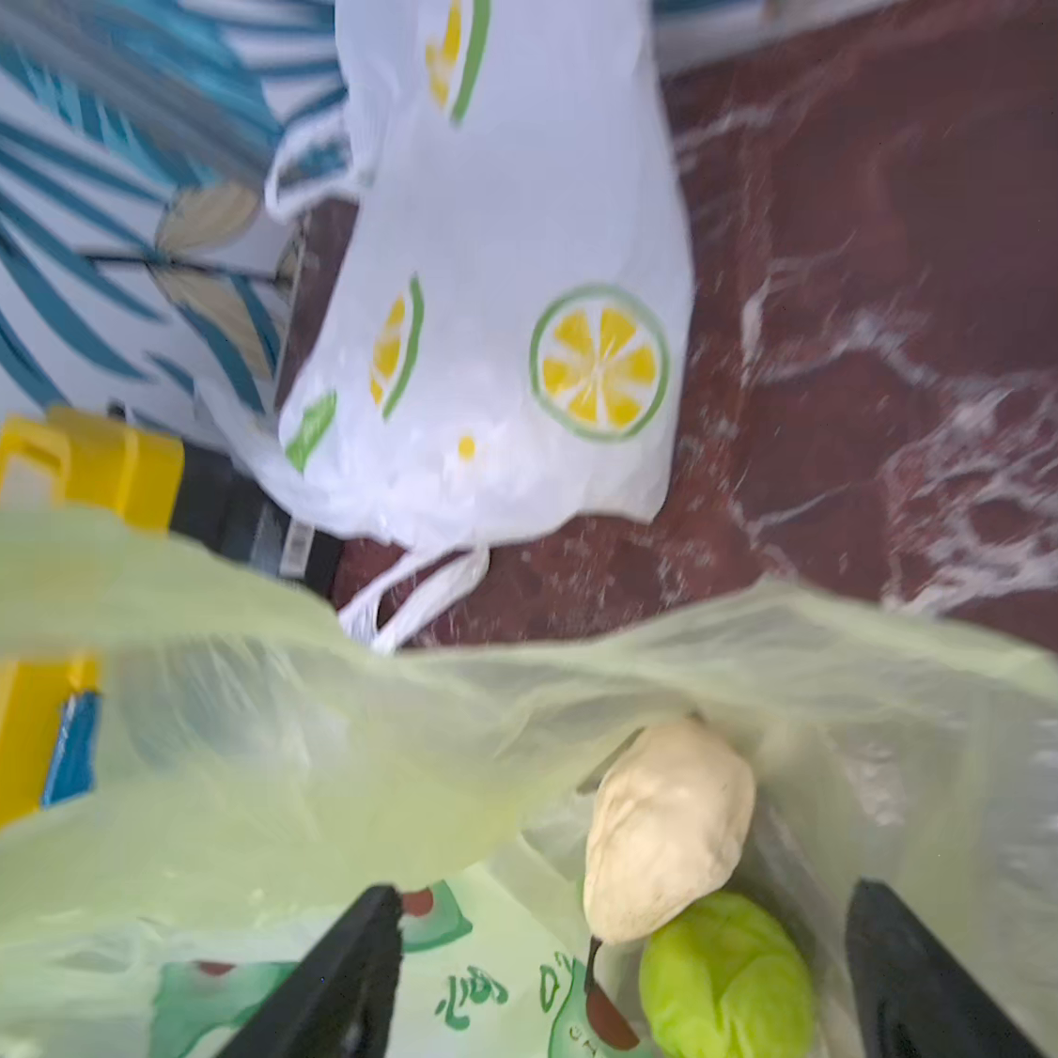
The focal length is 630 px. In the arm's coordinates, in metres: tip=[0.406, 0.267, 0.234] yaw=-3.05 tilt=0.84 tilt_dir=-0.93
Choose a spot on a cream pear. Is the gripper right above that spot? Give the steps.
Cream pear: pixel (665, 831)
Going straight down, the gripper lands at: (876, 785)
Offset right in the picture ≈ -0.070 m
Offset up in the picture ≈ -0.015 m
Picture right, in the arm's axes = (cos(yaw), sin(yaw)) = (cos(-3.05), sin(-3.05)) = (-0.996, -0.091)
Picture up, in the arm's axes = (-sin(yaw), cos(yaw)) = (0.091, -0.996)
Move = offset right × picture right + offset up × picture up = -0.070 × (-0.996, -0.091) + (-0.015) × (0.091, -0.996) = (0.068, 0.021) m
Target = tip + move = (0.406, 0.267) + (0.068, 0.021) = (0.474, 0.288) m
Distance to move = √(0.068² + 0.021²) = 0.071 m
Lined up (within 0.02 m)? 0.071 ≥ 0.02, so no
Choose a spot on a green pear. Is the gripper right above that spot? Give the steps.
Green pear: pixel (724, 1006)
Going straight down, the gripper lands at: (876, 785)
Offset right in the picture ≈ -0.053 m
Offset up in the picture ≈ -0.074 m
Picture right, in the arm's axes = (cos(yaw), sin(yaw)) = (cos(-3.05), sin(-3.05)) = (-0.996, -0.091)
Picture up, in the arm's axes = (-sin(yaw), cos(yaw)) = (0.091, -0.996)
Move = offset right × picture right + offset up × picture up = -0.053 × (-0.996, -0.091) + (-0.074) × (0.091, -0.996) = (0.046, 0.079) m
Target = tip + move = (0.406, 0.267) + (0.046, 0.079) = (0.452, 0.346) m
Distance to move = √(0.046² + 0.079²) = 0.091 m
Lined up (within 0.02 m)? 0.091 ≥ 0.02, so no
